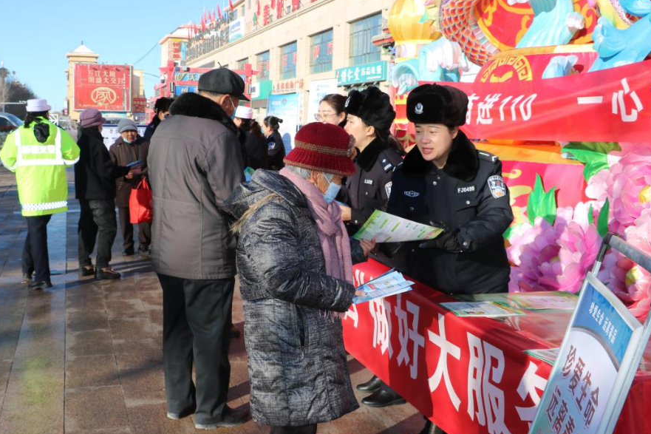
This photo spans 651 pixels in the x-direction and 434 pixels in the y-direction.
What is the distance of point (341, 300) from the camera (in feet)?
7.90

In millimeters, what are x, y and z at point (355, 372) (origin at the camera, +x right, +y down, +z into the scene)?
(209, 1099, 4735)

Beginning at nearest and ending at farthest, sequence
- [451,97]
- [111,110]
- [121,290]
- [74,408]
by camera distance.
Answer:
[451,97], [74,408], [121,290], [111,110]

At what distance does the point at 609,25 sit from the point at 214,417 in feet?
13.9

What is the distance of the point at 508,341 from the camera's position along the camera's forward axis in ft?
8.27

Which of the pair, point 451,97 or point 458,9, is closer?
point 451,97

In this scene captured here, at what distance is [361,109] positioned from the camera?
4260 mm

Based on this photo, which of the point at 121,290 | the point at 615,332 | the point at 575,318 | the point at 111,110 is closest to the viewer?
the point at 615,332

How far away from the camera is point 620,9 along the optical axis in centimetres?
556

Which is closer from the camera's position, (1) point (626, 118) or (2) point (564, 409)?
(2) point (564, 409)

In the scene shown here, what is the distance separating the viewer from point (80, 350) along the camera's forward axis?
16.2 ft

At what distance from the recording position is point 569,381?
199 cm

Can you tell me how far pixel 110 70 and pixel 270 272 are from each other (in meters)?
46.6

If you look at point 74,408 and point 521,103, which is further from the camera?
point 521,103

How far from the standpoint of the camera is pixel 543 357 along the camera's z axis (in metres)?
2.34

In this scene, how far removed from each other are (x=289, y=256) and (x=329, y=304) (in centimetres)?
25

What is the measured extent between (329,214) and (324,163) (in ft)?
0.63

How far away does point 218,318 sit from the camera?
142 inches

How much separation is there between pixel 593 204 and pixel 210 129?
282 cm

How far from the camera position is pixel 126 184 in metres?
8.40

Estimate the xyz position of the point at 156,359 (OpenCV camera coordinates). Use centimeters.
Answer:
(-122, 103, 481)

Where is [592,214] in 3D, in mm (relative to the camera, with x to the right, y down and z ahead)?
(1892, -16, 4750)

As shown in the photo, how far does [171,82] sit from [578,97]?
32.3 meters
